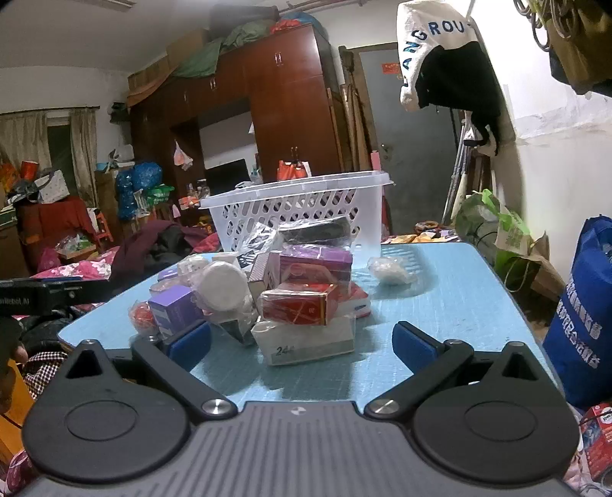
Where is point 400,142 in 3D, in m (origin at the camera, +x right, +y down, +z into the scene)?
(0.898, -1.040, 2.386)

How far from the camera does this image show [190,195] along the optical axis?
3150 millimetres

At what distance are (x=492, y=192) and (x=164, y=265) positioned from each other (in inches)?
65.07

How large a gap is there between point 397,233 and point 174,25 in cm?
359.0

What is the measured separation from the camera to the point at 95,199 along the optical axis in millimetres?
2963

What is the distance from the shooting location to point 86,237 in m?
2.50

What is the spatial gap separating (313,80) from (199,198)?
1840 millimetres

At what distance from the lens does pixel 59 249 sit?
209.5 cm

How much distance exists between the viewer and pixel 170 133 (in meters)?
2.87

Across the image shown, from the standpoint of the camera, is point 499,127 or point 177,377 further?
point 499,127

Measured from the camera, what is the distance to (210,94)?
100.16 inches

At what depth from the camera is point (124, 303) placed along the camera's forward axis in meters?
0.40

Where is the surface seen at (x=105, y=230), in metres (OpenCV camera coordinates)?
(-2.475, -0.317, 2.963)

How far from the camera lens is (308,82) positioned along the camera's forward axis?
7.209 ft

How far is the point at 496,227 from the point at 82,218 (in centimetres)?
358.1

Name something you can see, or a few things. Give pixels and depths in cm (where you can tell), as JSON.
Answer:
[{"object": "blue bag", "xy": [581, 329]}, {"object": "red box", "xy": [298, 304], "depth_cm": 20.2}, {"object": "white box", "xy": [306, 342], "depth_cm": 21.8}, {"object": "basket", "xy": [298, 214]}]

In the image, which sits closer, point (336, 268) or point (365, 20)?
point (336, 268)

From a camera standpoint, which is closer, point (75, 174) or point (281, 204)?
point (281, 204)
